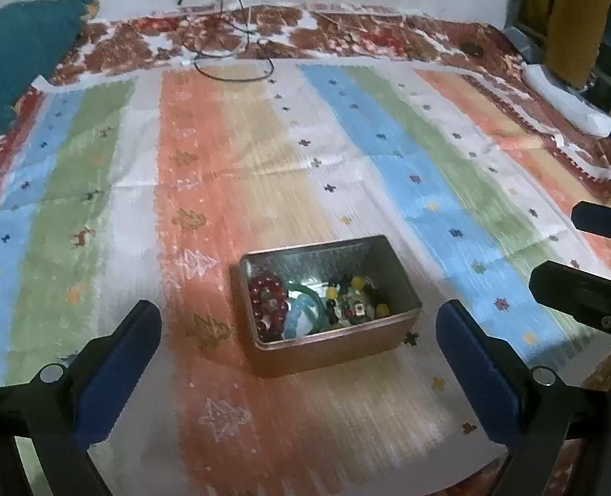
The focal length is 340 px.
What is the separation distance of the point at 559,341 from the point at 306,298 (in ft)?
1.029

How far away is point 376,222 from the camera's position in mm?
423

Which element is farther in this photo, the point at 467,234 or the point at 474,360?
the point at 467,234

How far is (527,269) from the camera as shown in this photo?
1.284 ft

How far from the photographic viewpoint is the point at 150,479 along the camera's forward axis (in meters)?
0.200

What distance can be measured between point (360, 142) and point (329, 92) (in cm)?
19.0

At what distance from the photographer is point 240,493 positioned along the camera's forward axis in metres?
0.205

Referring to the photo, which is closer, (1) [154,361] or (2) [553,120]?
(1) [154,361]

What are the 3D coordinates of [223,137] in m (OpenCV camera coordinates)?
(-0.129, -0.172, 0.505)

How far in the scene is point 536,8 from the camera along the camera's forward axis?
83.5cm

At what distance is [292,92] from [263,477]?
2.088ft

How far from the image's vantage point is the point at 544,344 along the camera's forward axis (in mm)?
316

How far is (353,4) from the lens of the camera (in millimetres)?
950

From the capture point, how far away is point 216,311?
0.312 metres

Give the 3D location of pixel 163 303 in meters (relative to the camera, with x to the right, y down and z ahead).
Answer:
(-0.135, 0.056, 0.307)

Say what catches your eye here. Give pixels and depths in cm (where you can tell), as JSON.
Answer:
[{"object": "teal pillow", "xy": [4, 77]}, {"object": "mixed-colour bead string", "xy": [356, 302]}, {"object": "green bangle", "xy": [309, 295]}, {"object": "small metal tin", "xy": [331, 346], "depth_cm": 26.2}, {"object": "striped cloth", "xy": [348, 155], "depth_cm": 50.7}, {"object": "red bead bracelet", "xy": [266, 299]}]

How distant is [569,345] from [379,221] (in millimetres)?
300

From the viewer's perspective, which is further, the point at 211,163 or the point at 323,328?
the point at 211,163
